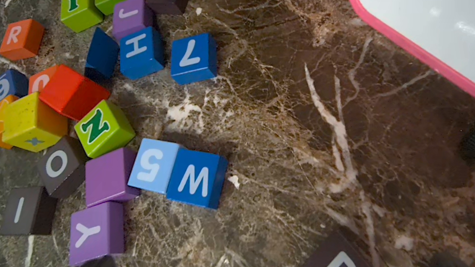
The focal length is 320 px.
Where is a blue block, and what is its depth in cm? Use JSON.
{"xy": [195, 66], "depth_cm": 22.8}
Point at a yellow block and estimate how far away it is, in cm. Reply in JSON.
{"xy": [33, 124], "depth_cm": 22.8}
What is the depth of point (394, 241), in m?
0.170
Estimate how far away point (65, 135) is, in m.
0.237
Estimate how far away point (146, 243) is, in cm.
20.5
